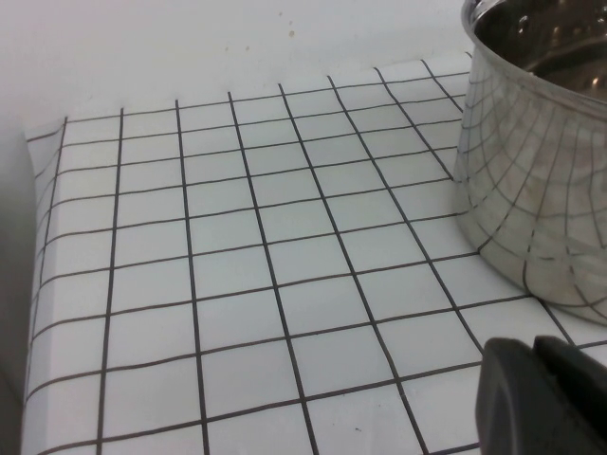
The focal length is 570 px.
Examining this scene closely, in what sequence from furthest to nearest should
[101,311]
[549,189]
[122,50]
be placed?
1. [122,50]
2. [101,311]
3. [549,189]

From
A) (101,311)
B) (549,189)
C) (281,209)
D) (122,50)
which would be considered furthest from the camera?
(122,50)

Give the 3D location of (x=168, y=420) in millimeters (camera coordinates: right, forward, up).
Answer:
(-67, 291, -94)

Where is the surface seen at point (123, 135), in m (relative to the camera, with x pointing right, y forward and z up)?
(-0.158, 0.516, 0.090)

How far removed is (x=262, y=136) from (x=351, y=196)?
11.8 cm

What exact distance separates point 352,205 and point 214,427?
198 millimetres

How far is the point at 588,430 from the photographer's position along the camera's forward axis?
7.8cm

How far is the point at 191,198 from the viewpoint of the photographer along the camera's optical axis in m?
0.44

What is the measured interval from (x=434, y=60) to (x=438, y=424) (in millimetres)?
436

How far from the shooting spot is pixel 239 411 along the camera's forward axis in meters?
0.29

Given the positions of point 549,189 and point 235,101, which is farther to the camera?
point 235,101

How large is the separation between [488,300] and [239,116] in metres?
0.30

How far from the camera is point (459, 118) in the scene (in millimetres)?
515

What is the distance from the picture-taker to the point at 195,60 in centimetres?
54.4

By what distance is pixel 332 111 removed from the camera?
536 millimetres

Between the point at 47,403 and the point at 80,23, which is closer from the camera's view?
the point at 47,403

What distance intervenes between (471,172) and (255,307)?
0.16 metres

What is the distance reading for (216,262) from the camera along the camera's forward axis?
38.2 cm

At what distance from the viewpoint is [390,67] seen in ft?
1.97

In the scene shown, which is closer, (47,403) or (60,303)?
(47,403)

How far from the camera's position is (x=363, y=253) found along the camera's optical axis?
38.3 centimetres

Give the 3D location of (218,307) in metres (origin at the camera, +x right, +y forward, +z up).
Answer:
(-0.050, 0.350, -0.044)

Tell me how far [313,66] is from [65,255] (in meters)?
0.32
